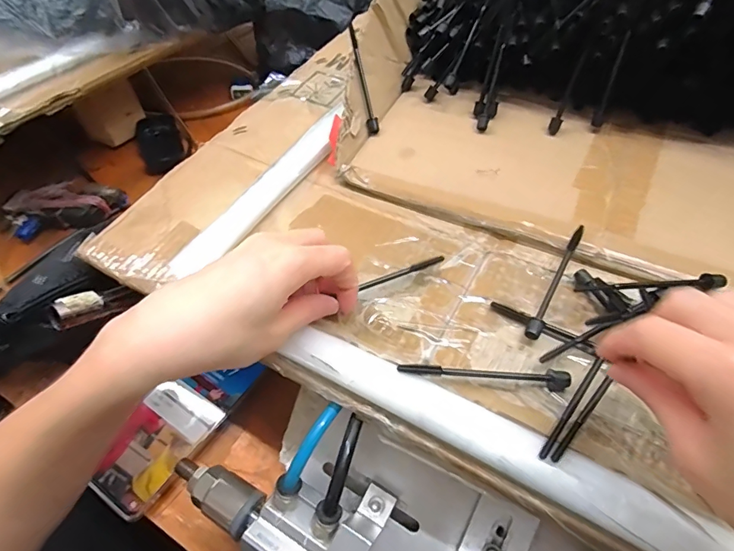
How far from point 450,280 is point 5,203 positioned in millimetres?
548

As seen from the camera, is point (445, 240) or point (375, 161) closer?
point (445, 240)

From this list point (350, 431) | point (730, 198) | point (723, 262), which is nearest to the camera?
point (350, 431)

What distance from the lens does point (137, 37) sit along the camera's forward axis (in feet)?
1.712

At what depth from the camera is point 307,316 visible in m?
0.263

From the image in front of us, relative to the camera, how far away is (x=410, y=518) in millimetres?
298

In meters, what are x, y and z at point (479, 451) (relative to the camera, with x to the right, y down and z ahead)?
(0.060, 0.093, 0.232)

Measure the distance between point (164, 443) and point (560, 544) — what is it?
306 mm

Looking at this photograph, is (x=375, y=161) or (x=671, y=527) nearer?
(x=671, y=527)

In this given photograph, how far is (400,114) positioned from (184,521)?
1.295 feet

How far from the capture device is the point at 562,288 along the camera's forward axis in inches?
11.89

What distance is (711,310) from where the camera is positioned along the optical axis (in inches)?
6.87

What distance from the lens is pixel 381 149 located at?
38.9 centimetres

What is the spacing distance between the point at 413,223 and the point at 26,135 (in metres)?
0.616

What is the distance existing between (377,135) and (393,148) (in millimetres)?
23

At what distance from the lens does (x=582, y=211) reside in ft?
1.077

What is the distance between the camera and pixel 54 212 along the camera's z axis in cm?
51.7

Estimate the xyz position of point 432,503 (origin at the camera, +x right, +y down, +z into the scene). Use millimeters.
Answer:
(45, 155, 299)

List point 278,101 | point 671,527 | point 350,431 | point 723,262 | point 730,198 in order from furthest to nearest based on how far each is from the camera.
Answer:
point 278,101
point 730,198
point 723,262
point 350,431
point 671,527

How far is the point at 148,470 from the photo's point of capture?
354 millimetres

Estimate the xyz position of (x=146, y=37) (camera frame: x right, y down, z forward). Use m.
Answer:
(-0.269, -0.291, 0.536)

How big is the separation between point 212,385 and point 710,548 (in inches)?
14.02

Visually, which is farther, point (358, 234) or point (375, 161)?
point (375, 161)
